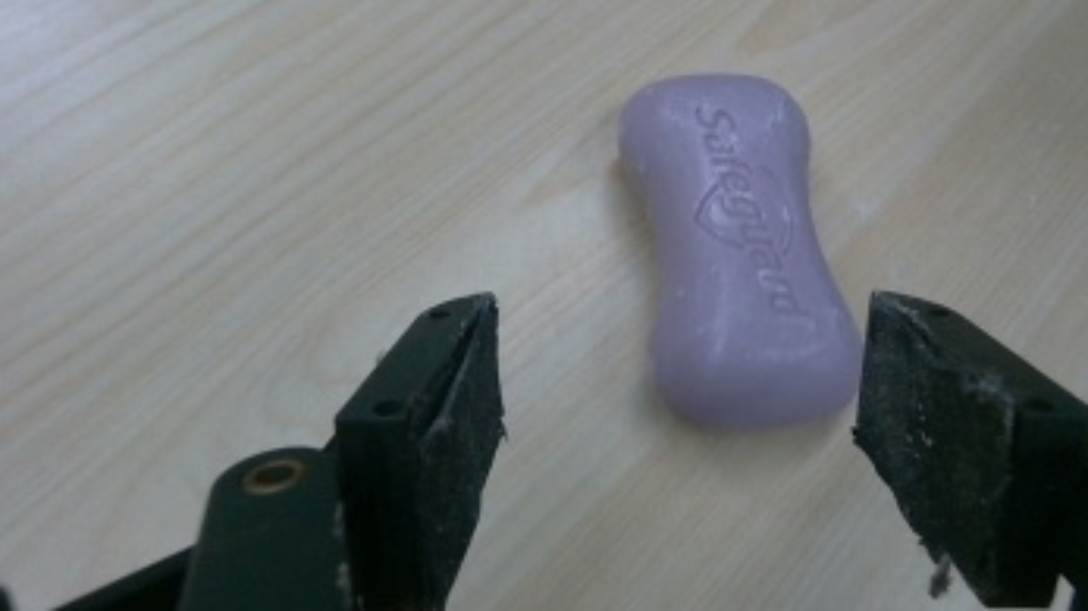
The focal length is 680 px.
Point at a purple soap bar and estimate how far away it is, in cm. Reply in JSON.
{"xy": [757, 339], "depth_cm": 14.9}
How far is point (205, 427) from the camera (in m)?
0.155
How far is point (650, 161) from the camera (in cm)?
17.0
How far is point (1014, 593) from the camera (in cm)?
7.2
